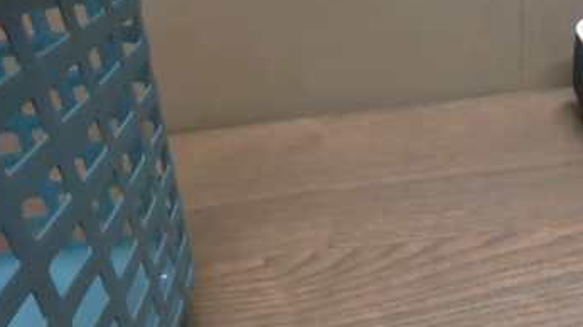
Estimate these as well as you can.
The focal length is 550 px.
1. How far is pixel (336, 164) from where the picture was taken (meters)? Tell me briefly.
The depth of pixel (336, 164) is 0.526 m.
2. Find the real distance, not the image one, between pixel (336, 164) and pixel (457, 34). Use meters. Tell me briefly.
The Euclidean distance from pixel (336, 164) to pixel (457, 34) measures 0.203 m.
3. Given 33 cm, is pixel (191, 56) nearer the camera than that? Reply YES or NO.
NO
